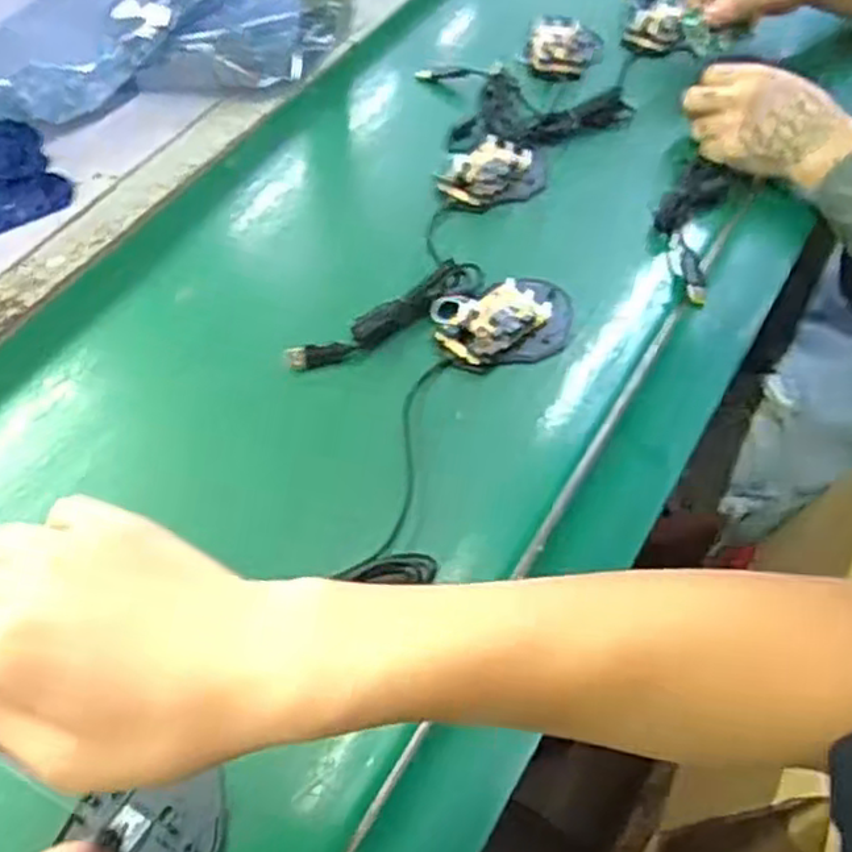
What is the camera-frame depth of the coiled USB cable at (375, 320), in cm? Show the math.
Opposite edges: (293, 370), (475, 266)
Actual size across the view: about 15.1 cm
Size in pixels = sqrt((475 - 293)^2 + (370 - 266)^2) = 210 px
Focal length: about 840 px
Depth = focal length * actual size / size in pixels = 840 * 15.1 / 210 = 60.4 cm
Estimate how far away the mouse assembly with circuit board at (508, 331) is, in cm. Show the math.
Opposite edges: (432, 334), (571, 311)
Actual size across the view: about 10.2 cm
Size in pixels = sqrt((571 - 432)^2 + (334 - 311)^2) = 141 px
Depth = focal length * actual size / size in pixels = 840 * 10.2 / 141 = 60.8 cm
